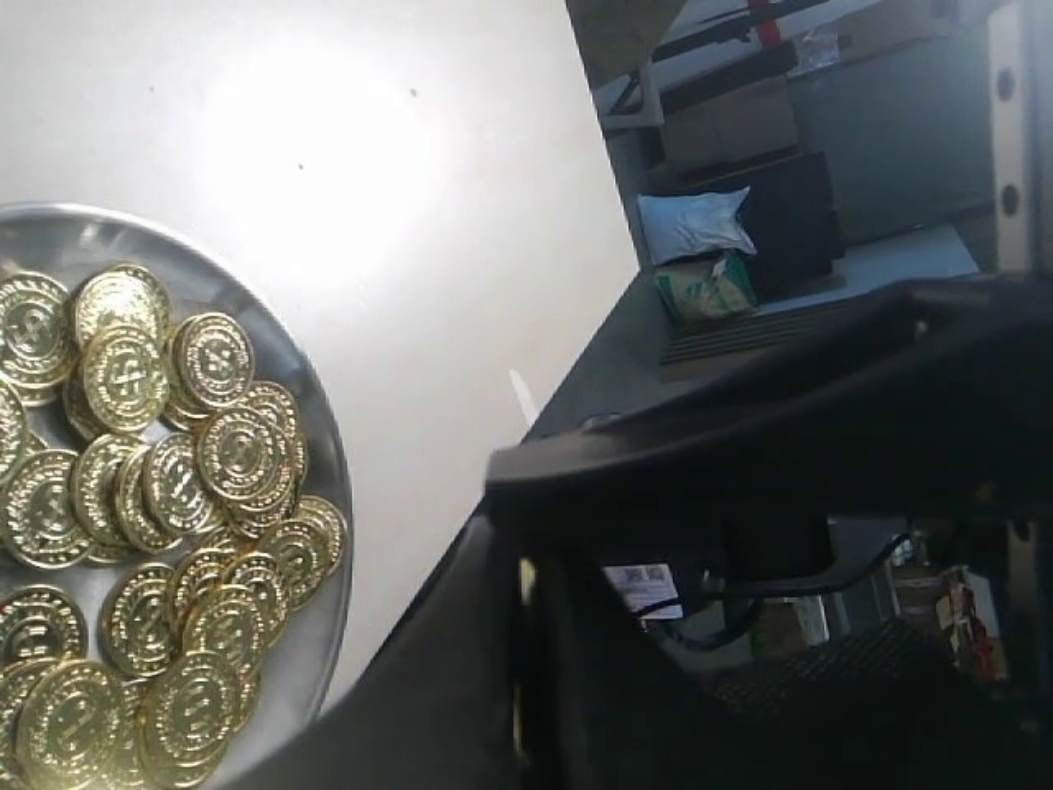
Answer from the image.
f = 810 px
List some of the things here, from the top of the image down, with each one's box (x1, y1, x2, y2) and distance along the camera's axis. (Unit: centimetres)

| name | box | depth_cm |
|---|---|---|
| white plastic bag | [637, 188, 757, 265] | 395.3 |
| round metal tray | [0, 204, 354, 787] | 25.0 |

